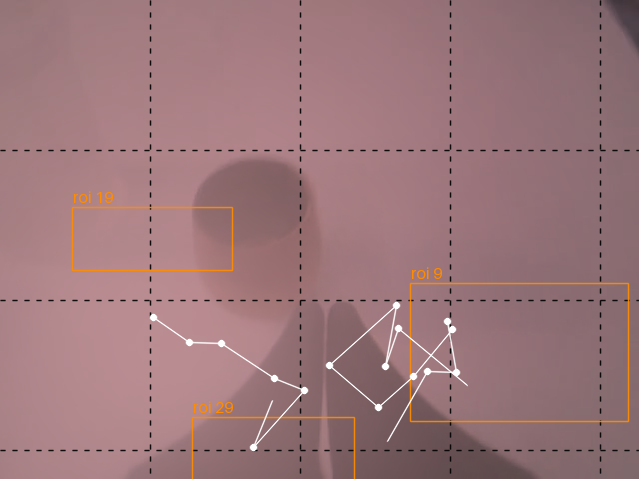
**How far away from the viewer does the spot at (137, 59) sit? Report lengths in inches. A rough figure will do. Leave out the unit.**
19

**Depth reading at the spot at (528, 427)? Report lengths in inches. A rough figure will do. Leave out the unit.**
10

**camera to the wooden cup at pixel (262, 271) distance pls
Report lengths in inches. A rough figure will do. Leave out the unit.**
10

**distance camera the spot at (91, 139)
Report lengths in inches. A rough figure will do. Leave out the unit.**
12

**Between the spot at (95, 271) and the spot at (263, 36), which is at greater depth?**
spot at (263, 36)

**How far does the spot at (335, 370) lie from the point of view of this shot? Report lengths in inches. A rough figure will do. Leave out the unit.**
4

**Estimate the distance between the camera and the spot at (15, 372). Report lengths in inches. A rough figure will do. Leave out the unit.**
11

